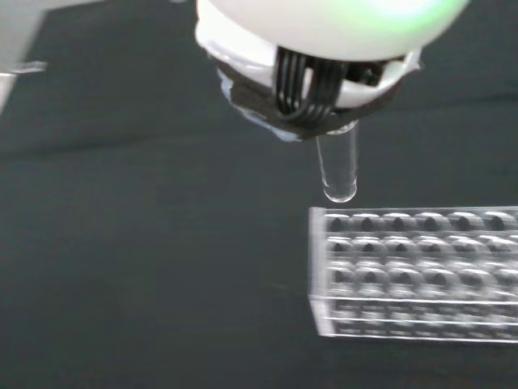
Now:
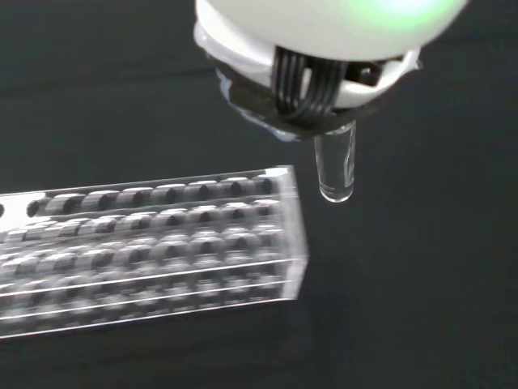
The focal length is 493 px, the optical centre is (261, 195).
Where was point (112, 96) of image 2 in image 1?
[422, 120]
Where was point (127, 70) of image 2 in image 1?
[434, 95]
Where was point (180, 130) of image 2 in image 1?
[497, 155]
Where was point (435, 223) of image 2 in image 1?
out of view
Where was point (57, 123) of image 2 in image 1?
[374, 145]
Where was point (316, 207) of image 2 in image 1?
out of view
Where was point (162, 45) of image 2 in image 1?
[467, 71]
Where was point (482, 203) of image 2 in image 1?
out of view
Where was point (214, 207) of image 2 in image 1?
out of view
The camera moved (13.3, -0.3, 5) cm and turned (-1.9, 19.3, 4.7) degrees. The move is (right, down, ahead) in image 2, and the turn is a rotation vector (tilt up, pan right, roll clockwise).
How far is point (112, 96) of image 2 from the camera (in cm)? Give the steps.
Same point in image 1: (422, 120)
Lens distortion: small
Corrected for the turn = (422, 120) rotated by (1.9, -19.3, -4.7) degrees = (244, 101)
Disparity in x = 244 - 112 = 132 px
Pixels from centre = 244 - 261 = -17 px
Depth = (focal length * move right - pixels from centre * move ahead) / disparity = (493 * 13.3 - (-17) * 5) / 132 = (6556.9 - (-85)) / 132 = 6641.9 / 132 = 50.3 cm
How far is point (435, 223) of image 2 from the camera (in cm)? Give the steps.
Same point in image 1: out of view, so can't triangulate
Estimated depth ≈ 44.5 cm
